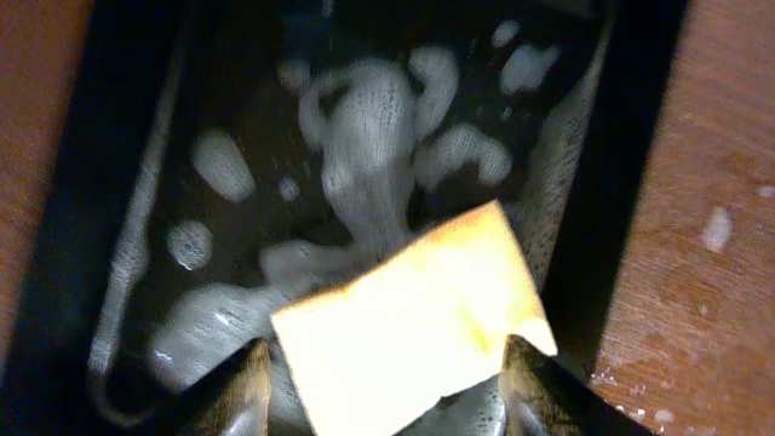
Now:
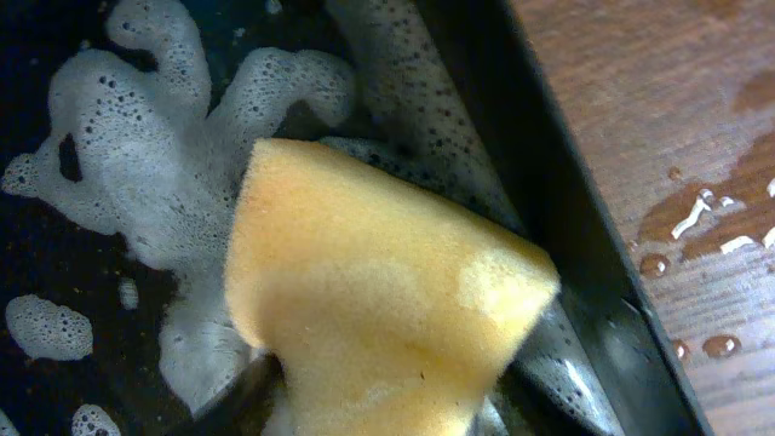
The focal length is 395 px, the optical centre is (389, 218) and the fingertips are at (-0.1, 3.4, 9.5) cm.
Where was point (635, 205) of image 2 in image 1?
[622, 350]
